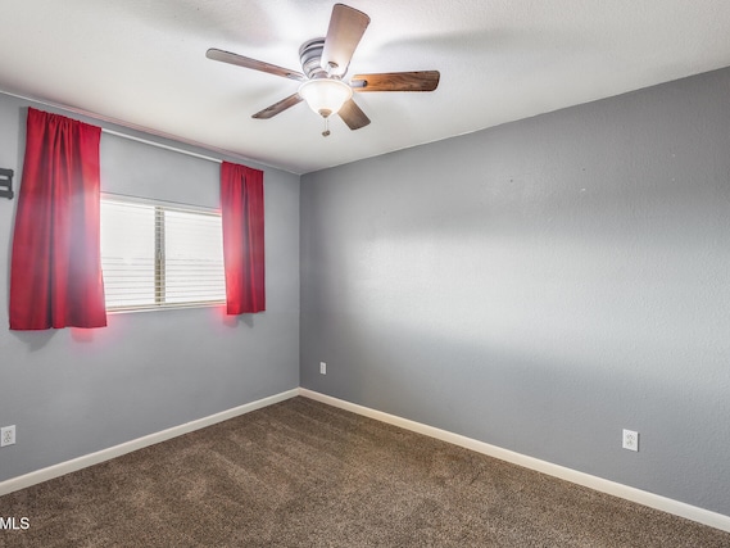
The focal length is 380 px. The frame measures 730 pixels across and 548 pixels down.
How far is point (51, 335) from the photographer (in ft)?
7.92

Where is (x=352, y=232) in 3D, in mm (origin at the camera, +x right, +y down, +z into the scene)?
(-134, -403, 3742)

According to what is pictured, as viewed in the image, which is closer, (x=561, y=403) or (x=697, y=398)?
(x=697, y=398)

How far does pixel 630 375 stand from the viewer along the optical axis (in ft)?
7.82

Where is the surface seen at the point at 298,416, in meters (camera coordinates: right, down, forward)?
(-0.63, 1.33, 3.55)

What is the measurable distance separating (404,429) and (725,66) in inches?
125

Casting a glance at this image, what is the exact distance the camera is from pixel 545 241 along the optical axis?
2.68 meters

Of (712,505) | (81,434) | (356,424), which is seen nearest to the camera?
(712,505)

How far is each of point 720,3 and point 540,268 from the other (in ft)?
5.05

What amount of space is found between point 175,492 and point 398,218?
260 cm

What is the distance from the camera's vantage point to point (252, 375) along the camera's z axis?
145 inches

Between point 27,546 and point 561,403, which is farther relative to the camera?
point 561,403

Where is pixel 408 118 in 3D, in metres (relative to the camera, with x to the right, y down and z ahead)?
(0.30, -1.10, 2.72)

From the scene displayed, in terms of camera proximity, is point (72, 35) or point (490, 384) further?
point (490, 384)

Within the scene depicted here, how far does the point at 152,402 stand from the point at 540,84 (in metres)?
3.50

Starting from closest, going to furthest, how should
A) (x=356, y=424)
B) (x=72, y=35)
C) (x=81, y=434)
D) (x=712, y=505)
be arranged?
(x=72, y=35)
(x=712, y=505)
(x=81, y=434)
(x=356, y=424)

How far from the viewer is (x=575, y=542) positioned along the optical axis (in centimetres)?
199

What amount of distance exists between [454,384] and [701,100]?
2342mm

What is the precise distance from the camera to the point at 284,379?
13.1 ft

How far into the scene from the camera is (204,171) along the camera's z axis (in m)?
3.28

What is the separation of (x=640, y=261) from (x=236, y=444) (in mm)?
3062

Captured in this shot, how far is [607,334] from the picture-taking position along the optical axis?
246cm

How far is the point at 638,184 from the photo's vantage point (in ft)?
7.77
